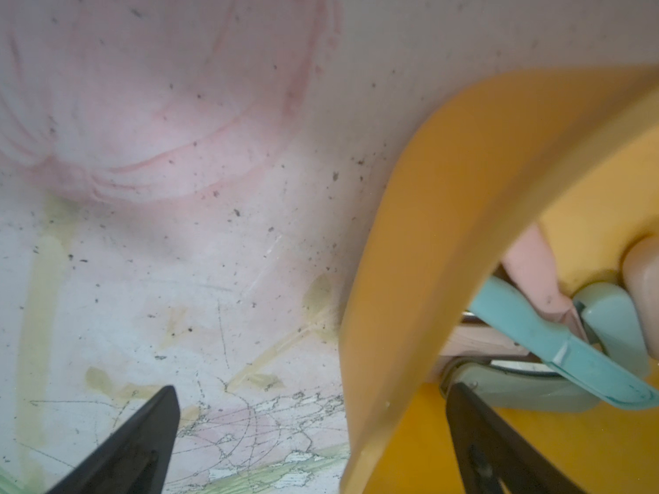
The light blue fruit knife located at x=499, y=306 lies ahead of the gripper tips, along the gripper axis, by 3.7 centimetres.
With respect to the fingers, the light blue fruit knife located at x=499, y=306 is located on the right.
